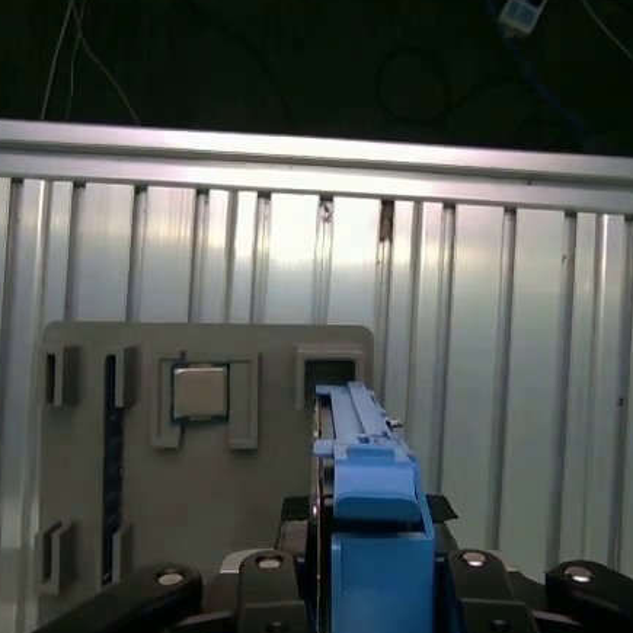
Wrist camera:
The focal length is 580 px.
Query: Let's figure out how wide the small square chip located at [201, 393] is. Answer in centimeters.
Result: It measures about 3.2 centimeters.
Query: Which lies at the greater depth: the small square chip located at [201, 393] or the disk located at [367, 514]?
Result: The small square chip.
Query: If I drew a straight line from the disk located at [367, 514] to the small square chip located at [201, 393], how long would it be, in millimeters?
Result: They're about 247 millimeters apart.
